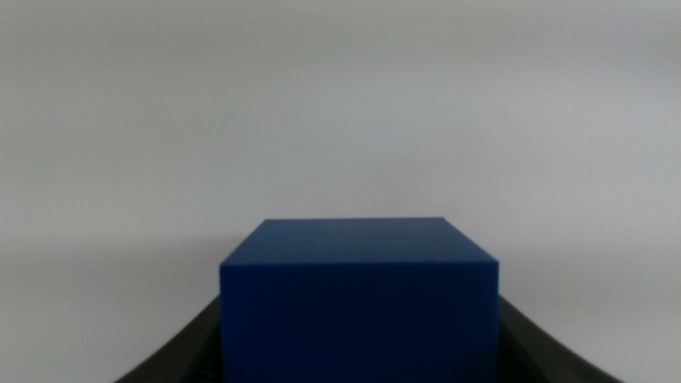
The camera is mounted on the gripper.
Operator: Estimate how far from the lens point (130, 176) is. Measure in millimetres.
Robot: 191 mm
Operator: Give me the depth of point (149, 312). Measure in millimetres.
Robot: 193 mm
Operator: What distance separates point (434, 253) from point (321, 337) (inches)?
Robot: 1.1 in
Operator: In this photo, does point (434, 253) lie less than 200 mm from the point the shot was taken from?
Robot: Yep
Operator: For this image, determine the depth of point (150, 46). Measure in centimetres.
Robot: 18.9 cm
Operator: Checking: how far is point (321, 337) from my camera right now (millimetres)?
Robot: 87 mm
